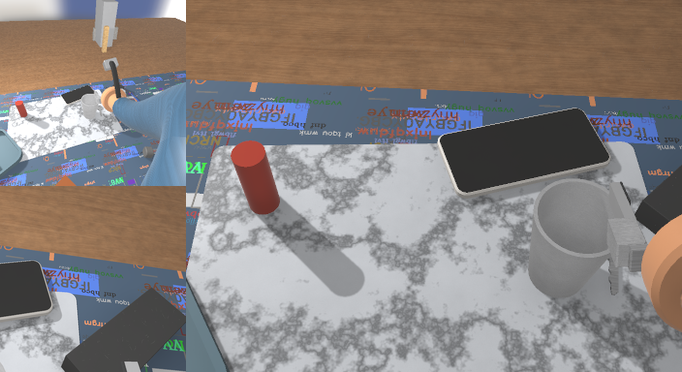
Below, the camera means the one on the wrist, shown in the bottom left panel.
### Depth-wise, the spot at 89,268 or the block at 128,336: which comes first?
block at 128,336

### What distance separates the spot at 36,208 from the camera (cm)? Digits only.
168.1

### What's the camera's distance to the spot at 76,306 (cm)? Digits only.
30.7

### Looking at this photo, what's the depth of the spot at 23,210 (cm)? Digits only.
164.1

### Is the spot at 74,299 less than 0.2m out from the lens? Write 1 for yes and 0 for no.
0

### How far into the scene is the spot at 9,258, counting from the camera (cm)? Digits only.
32.7

